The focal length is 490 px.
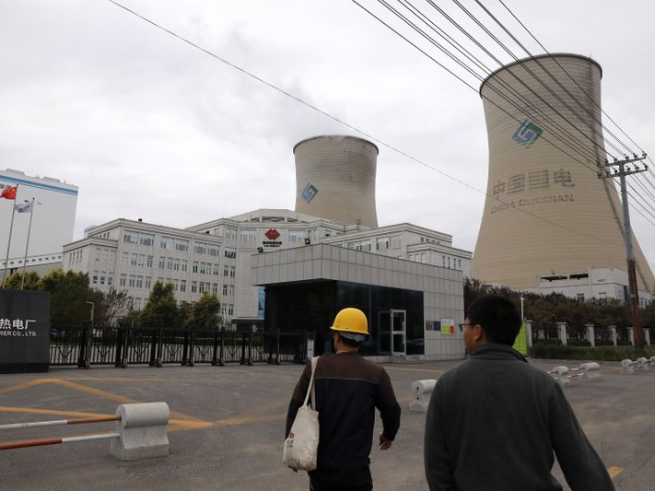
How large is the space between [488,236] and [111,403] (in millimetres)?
62587

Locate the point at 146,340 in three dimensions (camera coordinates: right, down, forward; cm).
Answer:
(-798, 418, 2179)

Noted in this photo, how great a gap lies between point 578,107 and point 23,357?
57.7m

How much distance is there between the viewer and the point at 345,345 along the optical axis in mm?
3805

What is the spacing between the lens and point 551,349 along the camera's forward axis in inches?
1345

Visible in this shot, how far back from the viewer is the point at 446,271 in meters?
35.0

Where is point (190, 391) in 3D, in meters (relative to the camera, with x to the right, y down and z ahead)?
(-3.70, 3.96, 13.36)

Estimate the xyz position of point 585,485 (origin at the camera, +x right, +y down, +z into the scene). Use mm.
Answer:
(1192, 1107, 2258)

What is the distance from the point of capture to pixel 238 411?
1109cm

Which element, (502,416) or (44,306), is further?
(44,306)

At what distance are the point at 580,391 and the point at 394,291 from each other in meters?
14.9

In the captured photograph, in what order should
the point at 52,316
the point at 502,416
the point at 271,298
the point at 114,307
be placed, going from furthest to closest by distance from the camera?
the point at 114,307, the point at 52,316, the point at 271,298, the point at 502,416

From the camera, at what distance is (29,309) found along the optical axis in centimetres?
1675

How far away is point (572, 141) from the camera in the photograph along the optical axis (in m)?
56.6

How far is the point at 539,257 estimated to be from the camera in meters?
61.8

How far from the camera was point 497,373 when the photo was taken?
2.47 metres

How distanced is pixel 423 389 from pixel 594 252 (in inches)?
2332

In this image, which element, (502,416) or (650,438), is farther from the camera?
(650,438)

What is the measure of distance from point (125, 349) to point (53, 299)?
1458 inches

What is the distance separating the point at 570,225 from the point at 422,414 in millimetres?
55238

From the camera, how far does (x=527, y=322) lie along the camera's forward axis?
38963 mm

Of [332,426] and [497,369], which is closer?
[497,369]

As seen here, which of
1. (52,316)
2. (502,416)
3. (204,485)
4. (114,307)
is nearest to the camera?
(502,416)
